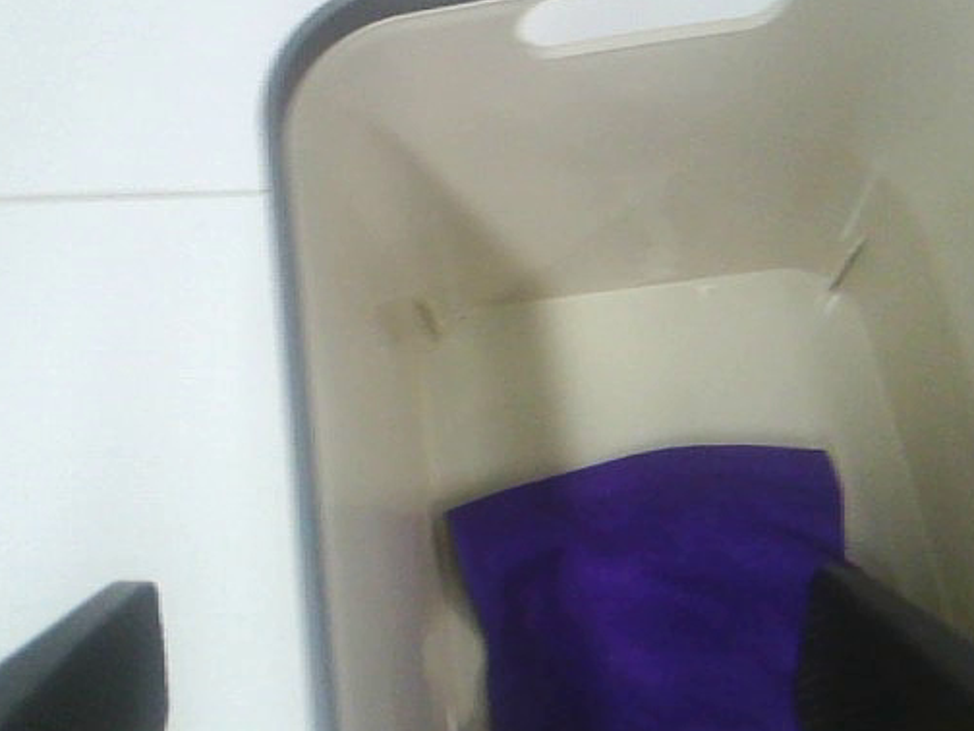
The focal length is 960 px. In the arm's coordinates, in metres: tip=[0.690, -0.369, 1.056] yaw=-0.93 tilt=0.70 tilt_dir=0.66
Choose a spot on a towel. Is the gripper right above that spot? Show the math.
Towel: pixel (638, 583)
Going straight down, the gripper lands at: (467, 703)
Gap right in the image ≈ 0.072 m
Gap up in the image ≈ 0.048 m
Image right, in the arm's axes = (cos(yaw), sin(yaw)) = (cos(-0.93), sin(-0.93)) = (0.598, -0.802)
Image up, in the arm's axes = (-sin(yaw), cos(yaw)) = (0.802, 0.598)
Move = gap right × image right + gap up × image up = 0.072 × (0.598, -0.802) + 0.048 × (0.802, 0.598) = (0.082, -0.029) m
Target = tip + move = (0.690, -0.369) + (0.082, -0.029) = (0.772, -0.398) m
Distance to move = √(0.082² + (-0.029)²) = 0.087 m
Lined up (within 0.02 m)? 0.087 ≥ 0.02, so no
